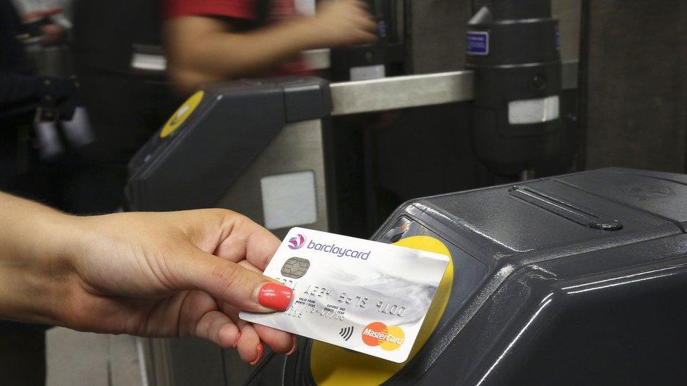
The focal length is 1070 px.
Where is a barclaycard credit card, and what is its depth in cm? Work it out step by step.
Position in the image: (353, 291)
Endpoints: (265, 274), (431, 302)
Apparent size = √((431 - 265)² + (302 - 274)²) = 168 px
True size ≈ 8.0 cm
Distance = focal length · true size / apparent size = 1070 · 8.0 / 168 = 51.0 cm
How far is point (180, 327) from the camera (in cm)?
59.9
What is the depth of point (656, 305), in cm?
47.7
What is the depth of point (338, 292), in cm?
51.2
